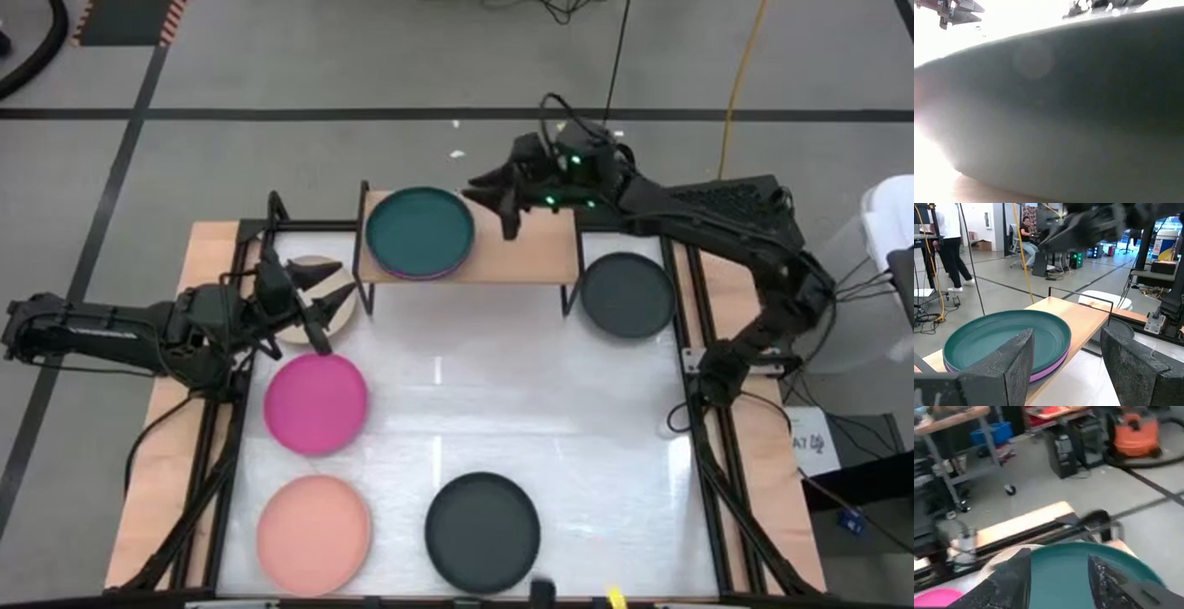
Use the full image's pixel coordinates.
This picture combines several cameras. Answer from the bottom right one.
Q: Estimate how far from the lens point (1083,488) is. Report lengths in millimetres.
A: It's roughly 2461 millimetres from the lens.
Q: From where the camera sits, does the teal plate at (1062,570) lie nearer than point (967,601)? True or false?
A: false
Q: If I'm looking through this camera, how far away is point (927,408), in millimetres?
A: It's about 2885 millimetres away.
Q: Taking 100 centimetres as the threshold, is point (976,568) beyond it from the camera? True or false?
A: false
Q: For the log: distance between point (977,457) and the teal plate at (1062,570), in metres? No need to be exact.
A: Estimated: 3.25 metres.
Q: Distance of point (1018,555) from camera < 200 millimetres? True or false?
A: true
